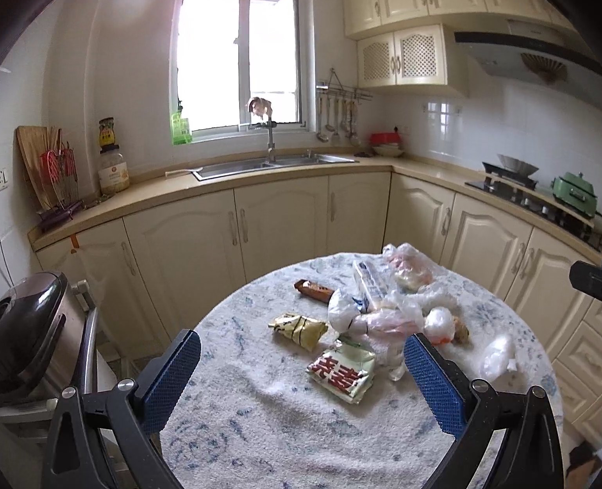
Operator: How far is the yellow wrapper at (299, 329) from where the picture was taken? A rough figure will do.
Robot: 34 cm.
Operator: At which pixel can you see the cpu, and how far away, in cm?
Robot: Cpu not visible.
